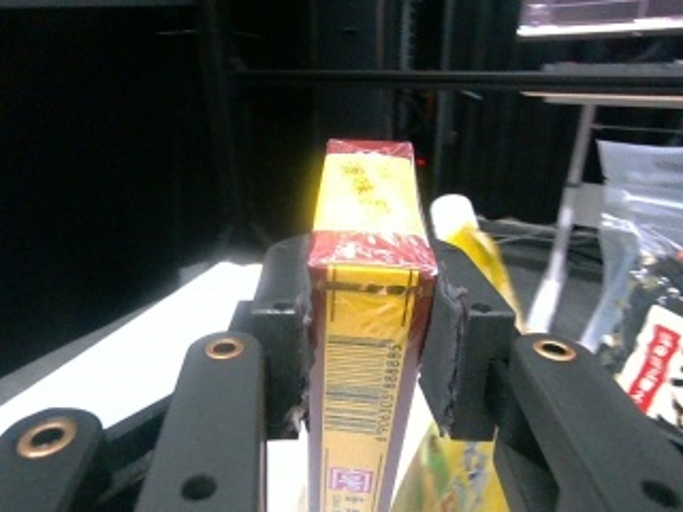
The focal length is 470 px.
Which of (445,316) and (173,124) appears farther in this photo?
(173,124)

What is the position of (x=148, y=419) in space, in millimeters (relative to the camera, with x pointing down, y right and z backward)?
(24, -28, -66)

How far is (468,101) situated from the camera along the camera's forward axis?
6.602 feet

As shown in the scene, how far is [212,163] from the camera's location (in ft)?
4.959

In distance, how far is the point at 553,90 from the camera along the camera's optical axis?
0.955 meters

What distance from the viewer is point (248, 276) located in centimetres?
57.0

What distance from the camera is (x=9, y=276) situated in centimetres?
97.3

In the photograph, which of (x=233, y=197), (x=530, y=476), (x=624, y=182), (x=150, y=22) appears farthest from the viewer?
(x=233, y=197)

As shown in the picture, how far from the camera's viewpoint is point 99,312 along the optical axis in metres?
1.203

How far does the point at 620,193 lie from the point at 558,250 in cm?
153.3

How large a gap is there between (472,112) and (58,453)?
2159 millimetres

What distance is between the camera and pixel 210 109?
4.611ft

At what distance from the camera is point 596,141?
1.595m

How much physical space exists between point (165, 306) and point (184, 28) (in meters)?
1.131

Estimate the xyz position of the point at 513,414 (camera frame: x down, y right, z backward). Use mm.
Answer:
(24, 26, -73)

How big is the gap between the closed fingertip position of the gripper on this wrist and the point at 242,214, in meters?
1.496

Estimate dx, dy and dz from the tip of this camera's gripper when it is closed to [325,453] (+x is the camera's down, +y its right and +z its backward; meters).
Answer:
(0.046, -0.007, -0.009)

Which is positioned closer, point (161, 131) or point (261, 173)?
point (161, 131)

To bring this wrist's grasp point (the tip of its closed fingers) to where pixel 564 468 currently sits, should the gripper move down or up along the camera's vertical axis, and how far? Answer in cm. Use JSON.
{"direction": "down", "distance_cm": 1.9}

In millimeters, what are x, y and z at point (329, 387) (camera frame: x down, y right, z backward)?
(29, -3, -103)

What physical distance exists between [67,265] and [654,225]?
120.3 cm

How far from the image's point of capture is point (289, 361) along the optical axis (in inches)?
3.01

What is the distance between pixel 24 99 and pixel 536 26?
1340 millimetres

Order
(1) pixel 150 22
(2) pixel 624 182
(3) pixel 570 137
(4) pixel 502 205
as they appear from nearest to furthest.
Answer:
1. (2) pixel 624 182
2. (1) pixel 150 22
3. (3) pixel 570 137
4. (4) pixel 502 205

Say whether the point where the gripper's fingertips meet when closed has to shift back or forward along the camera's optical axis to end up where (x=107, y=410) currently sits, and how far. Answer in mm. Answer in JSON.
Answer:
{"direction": "forward", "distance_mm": 264}

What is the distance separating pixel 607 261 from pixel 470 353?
210 millimetres
